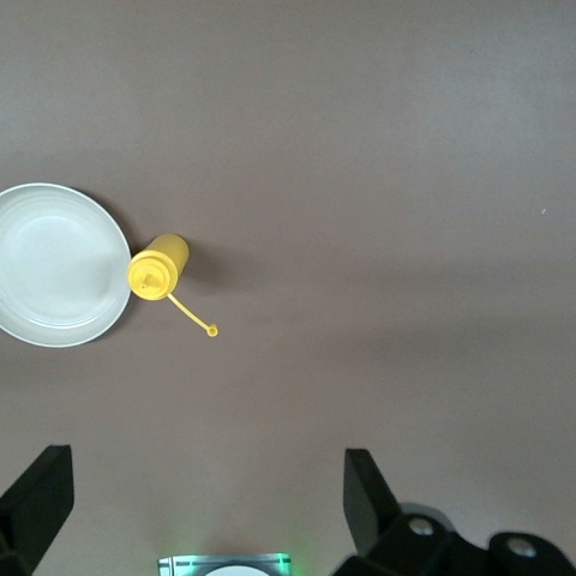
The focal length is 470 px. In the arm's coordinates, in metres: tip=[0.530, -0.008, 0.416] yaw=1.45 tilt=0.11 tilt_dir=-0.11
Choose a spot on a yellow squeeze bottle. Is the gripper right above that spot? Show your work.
Yellow squeeze bottle: pixel (156, 269)
Where the gripper would land: (230, 263)
Gap right in the picture ≈ -0.064 m
Gap up in the picture ≈ 0.019 m
Picture right, in the arm's axes = (cos(yaw), sin(yaw)) = (cos(1.45), sin(1.45)) = (0.121, 0.993)
Picture up, in the arm's axes = (-sin(yaw), cos(yaw)) = (-0.993, 0.121)
Move = gap right × picture right + gap up × picture up = -0.064 × (0.121, 0.993) + 0.019 × (-0.993, 0.121) = (-0.027, -0.061) m
New position = tip + move = (0.530, -0.008) + (-0.027, -0.061) = (0.503, -0.069) m
Distance to move = √((-0.027)² + (-0.061)²) = 0.067 m
Lined up (within 0.02 m)? 0.067 ≥ 0.02, so no
